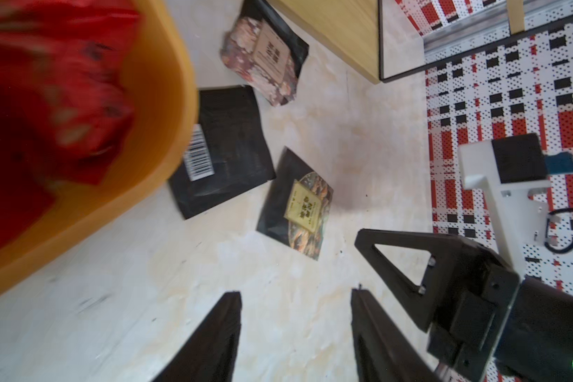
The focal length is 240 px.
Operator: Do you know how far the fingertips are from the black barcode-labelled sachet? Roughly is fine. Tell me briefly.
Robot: Estimated at 0.12 m.
